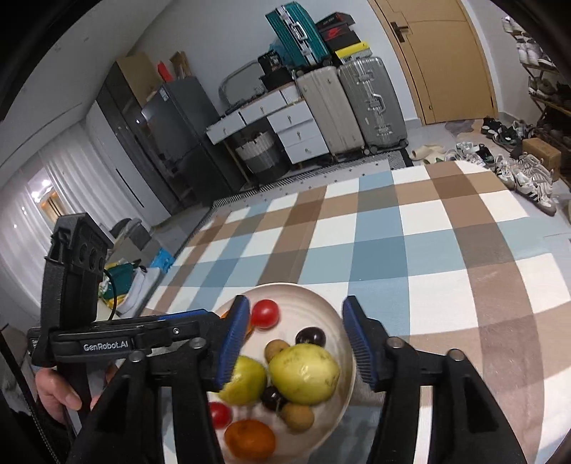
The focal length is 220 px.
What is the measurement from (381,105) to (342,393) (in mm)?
1874

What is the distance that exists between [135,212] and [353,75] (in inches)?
130.88

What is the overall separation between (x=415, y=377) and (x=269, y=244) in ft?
1.060

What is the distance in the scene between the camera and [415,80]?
1.619m

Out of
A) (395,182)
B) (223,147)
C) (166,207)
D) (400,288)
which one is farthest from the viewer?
(166,207)

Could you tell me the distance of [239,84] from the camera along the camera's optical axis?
6.161 ft

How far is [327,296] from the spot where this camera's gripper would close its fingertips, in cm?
11.3

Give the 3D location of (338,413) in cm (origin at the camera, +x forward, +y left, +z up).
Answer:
(12.1, -3.0, -11.8)

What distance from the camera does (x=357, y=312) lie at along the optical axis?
0.101m

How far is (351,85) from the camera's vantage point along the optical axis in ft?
4.329

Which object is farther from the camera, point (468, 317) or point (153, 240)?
point (153, 240)

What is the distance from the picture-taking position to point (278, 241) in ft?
1.186

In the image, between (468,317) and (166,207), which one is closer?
(468,317)

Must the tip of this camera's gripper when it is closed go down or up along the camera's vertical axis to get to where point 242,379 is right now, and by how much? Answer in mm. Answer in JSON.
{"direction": "down", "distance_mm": 71}

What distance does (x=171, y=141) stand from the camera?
76.32 inches

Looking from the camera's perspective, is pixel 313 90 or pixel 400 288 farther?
pixel 313 90

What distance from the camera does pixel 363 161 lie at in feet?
5.480

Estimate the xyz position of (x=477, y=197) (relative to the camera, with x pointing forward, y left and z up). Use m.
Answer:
(0.227, -0.259, 0.071)

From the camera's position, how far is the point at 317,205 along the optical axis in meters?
0.394

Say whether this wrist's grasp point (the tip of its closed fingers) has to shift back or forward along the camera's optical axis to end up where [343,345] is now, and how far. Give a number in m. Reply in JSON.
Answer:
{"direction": "forward", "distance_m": 0.039}

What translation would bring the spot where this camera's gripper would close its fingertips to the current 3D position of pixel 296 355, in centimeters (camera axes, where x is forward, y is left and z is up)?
(1.5, 0.1, -4.1)

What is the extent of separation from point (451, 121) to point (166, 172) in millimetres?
3600

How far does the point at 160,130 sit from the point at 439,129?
3.033m

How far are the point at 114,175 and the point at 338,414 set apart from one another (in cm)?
365.9

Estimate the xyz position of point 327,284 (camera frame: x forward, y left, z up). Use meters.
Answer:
(0.249, -0.037, -0.043)

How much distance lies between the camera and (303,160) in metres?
1.932

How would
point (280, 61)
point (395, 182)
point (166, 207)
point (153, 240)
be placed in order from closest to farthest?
point (395, 182) → point (280, 61) → point (153, 240) → point (166, 207)
